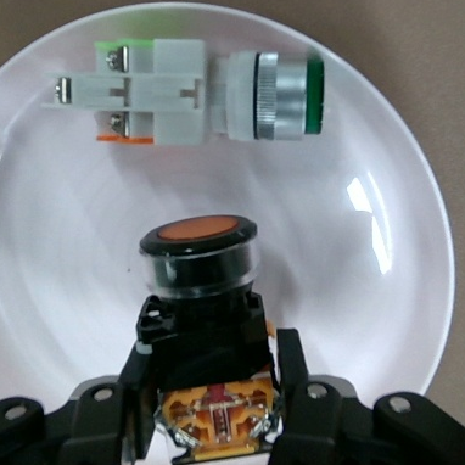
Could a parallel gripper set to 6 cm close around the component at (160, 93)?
Yes

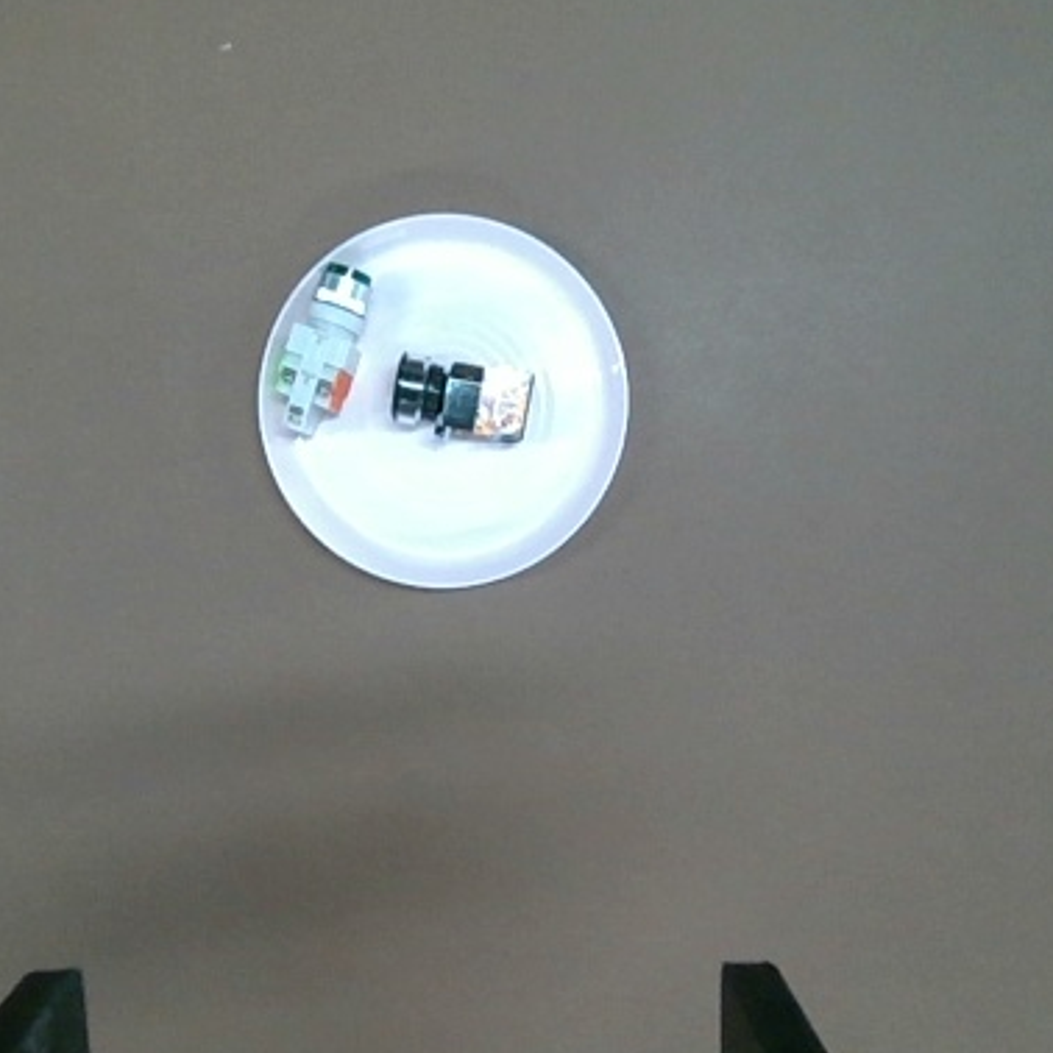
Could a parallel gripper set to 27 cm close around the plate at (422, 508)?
Yes

